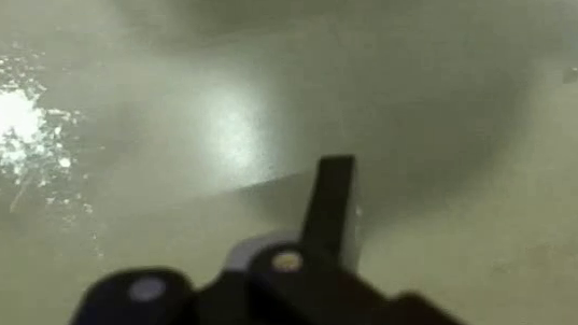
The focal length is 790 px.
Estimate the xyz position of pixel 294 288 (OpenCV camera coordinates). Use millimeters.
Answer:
(1, 18, 113)

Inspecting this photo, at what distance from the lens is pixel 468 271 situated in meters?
0.456

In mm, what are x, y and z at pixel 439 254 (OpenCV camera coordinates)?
(87, 53, 451)

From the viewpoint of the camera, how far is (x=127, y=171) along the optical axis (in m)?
0.423

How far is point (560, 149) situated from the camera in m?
0.434

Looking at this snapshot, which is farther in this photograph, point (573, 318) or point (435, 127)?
point (573, 318)

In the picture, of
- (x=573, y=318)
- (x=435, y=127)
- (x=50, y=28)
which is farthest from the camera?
(x=573, y=318)

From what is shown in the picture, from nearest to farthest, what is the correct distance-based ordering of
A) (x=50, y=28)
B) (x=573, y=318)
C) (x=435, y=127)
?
(x=50, y=28) < (x=435, y=127) < (x=573, y=318)

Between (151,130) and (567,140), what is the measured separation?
0.227 m

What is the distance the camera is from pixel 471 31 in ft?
1.340

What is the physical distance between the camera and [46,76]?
405 millimetres

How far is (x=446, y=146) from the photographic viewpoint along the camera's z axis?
0.429 meters

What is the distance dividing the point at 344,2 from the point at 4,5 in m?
0.159

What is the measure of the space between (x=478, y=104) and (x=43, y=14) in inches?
8.75

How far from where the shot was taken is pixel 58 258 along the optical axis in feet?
1.431

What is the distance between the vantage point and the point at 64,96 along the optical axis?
0.408 meters

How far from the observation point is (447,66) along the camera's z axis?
0.414 m

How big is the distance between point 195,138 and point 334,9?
9.7 centimetres

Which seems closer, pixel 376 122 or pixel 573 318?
pixel 376 122

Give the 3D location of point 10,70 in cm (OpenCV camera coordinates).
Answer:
(-13.0, -4.5, 40.3)

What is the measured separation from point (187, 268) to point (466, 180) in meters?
0.159

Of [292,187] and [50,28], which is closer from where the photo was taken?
[50,28]

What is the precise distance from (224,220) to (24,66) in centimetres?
12.4
